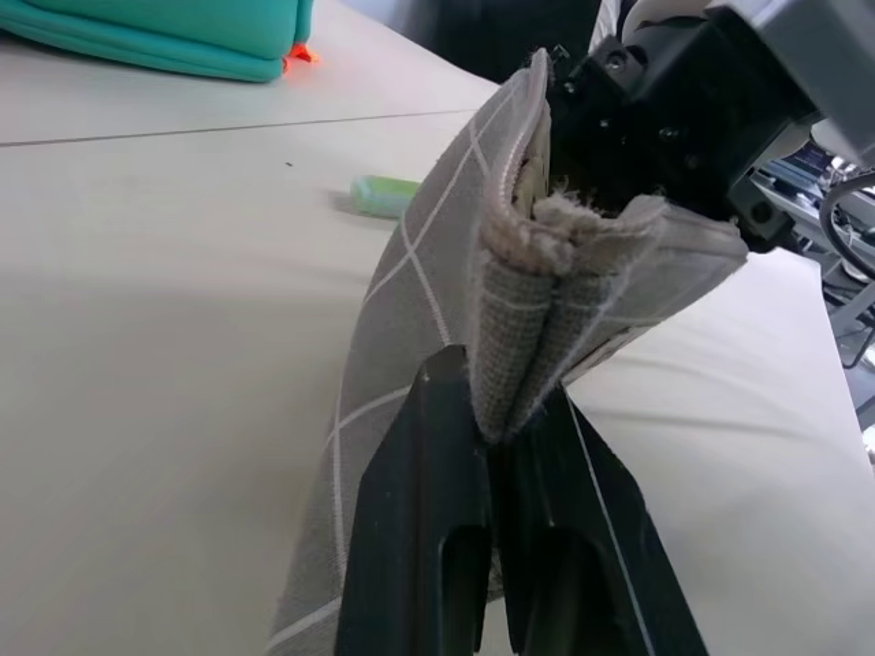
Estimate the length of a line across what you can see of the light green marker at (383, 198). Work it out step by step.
Real span ≈ 2.4 cm
Edge pixels: (380, 218), (387, 176)
Span in pixels = √((387 - 380)² + (218 - 176)²) = 43 px
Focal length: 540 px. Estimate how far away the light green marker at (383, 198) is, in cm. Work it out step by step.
Depth = focal length · real span / span in pixels = 540 · 2.4 / 43 = 30.1 cm
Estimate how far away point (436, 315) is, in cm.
11.4
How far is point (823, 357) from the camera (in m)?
0.394
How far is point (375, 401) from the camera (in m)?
0.114
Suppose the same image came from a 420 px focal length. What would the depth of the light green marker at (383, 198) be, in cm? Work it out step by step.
Depth = focal length · real span / span in pixels = 420 · 2.4 / 43 = 23.4 cm
